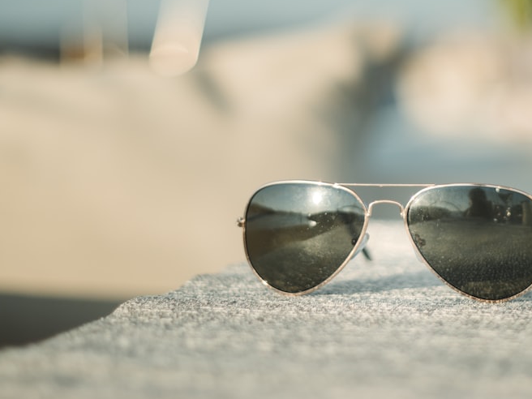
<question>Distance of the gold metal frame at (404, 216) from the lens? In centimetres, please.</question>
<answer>43.3 cm.</answer>
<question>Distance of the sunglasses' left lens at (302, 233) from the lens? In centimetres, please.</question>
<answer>42.7 cm.</answer>
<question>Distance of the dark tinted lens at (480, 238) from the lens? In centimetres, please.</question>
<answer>41.9 cm.</answer>
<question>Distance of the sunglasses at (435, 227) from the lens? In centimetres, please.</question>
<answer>42.6 cm.</answer>
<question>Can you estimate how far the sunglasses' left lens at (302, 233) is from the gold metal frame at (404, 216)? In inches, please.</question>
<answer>1.8 in.</answer>
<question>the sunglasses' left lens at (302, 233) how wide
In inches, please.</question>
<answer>2.1 in.</answer>
